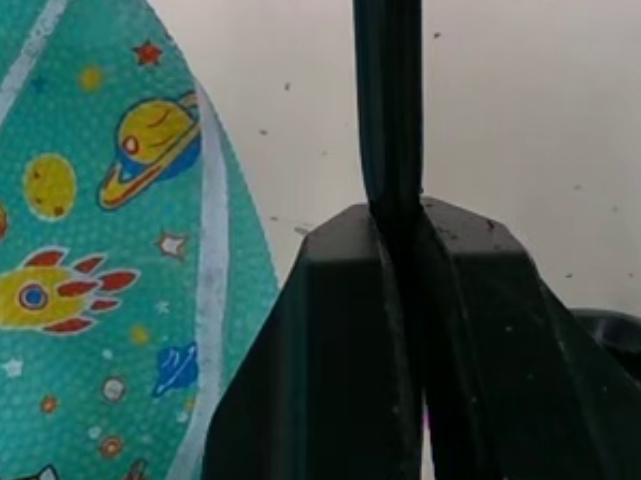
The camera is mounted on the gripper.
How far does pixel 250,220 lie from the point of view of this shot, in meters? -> 0.167 meters.
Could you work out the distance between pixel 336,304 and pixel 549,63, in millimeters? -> 227 millimeters.
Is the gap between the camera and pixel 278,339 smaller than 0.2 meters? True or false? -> True.
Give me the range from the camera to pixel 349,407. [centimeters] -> 6.5 centimeters.
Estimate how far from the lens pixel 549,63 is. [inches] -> 11.0 inches.
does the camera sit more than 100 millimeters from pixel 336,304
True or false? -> False.
